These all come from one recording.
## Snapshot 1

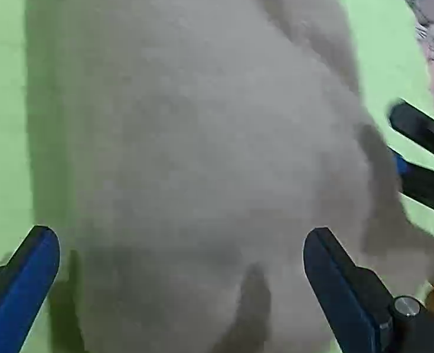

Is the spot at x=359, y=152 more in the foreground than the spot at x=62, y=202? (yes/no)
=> No
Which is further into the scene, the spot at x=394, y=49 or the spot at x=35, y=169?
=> The spot at x=394, y=49
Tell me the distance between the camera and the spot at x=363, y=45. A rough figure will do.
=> 40 cm
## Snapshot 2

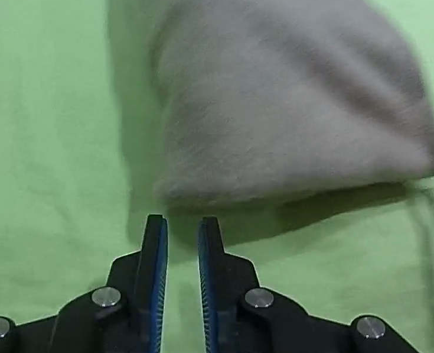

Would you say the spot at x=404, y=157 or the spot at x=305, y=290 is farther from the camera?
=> The spot at x=404, y=157
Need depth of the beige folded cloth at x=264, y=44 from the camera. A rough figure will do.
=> 17 cm
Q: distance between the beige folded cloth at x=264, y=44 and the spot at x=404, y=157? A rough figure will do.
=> 13 cm
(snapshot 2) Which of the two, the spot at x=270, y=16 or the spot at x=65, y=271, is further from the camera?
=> The spot at x=270, y=16
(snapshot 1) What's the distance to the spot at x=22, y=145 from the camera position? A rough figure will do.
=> 12 cm
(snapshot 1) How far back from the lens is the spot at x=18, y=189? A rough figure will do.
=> 12 cm
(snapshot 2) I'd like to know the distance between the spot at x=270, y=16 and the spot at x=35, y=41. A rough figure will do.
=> 14 cm
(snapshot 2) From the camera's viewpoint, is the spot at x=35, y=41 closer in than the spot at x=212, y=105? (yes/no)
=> No
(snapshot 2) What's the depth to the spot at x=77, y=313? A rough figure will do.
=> 7 cm
